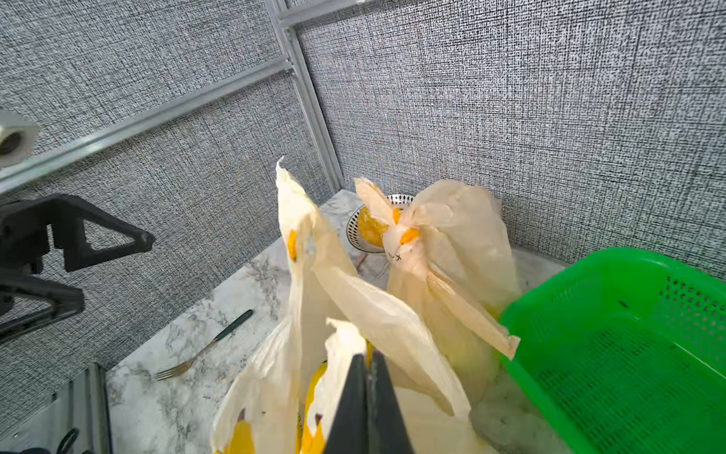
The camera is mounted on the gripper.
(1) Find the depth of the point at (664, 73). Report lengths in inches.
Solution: 12.9 in
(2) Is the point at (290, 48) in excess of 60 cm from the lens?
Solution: Yes
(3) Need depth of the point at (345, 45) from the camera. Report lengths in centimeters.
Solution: 66.4 cm
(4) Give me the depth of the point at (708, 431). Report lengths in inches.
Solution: 12.8 in
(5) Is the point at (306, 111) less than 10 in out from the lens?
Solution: No
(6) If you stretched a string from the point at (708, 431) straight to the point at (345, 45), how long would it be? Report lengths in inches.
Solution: 32.1 in
